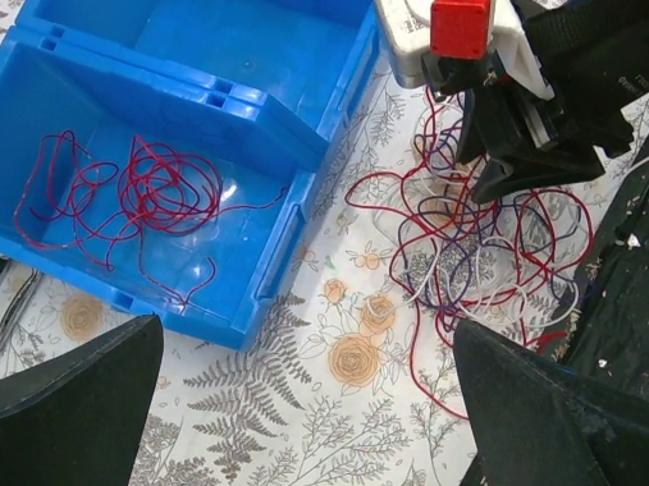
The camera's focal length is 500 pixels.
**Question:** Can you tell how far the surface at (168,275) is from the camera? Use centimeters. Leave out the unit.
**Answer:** 42.1

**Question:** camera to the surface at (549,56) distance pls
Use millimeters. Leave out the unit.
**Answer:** 233

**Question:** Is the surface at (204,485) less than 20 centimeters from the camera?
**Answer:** No

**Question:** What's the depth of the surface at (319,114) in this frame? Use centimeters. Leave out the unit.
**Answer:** 43.8

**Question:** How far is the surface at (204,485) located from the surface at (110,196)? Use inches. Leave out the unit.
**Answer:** 10.2

